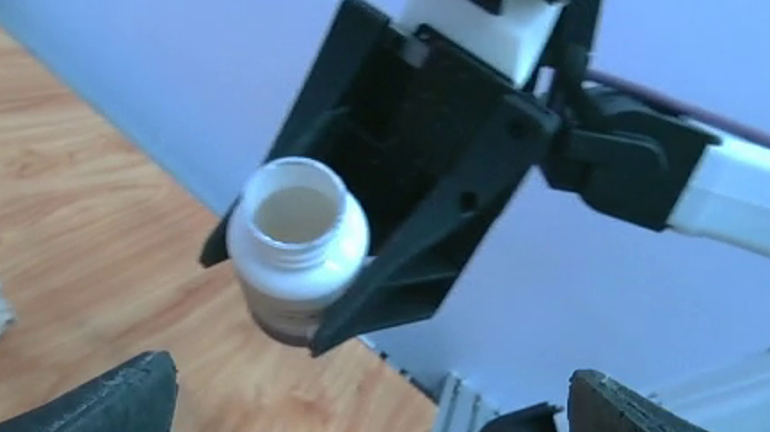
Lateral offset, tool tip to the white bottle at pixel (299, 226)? 2.7 cm to the left
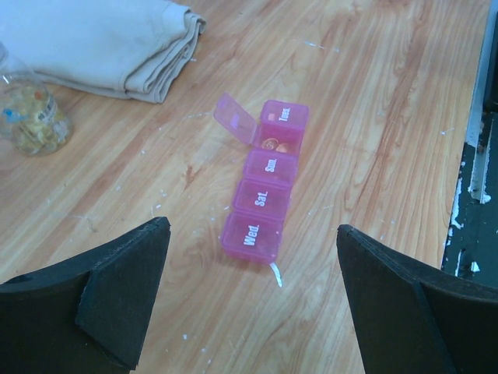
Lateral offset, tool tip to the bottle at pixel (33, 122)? 18.3 cm to the left
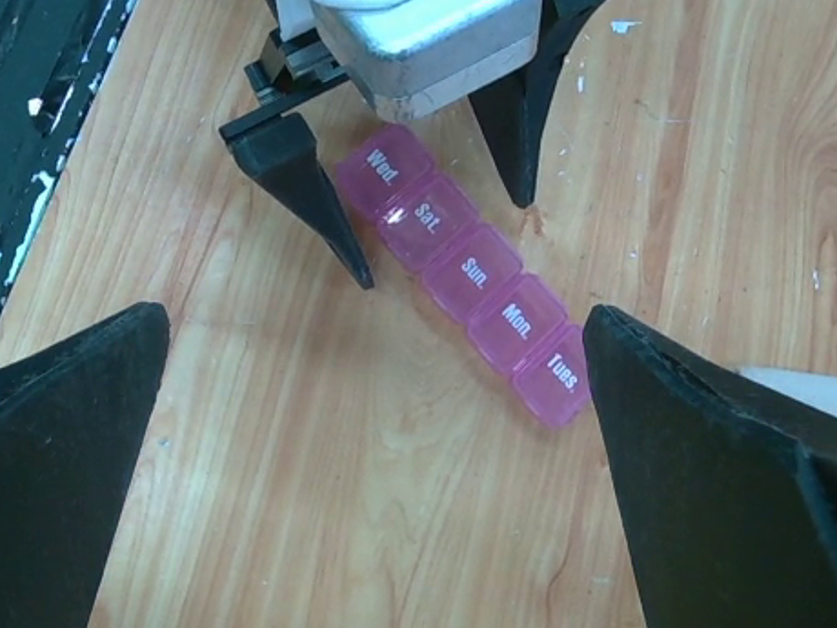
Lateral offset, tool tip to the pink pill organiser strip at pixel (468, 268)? 3.3 cm to the right
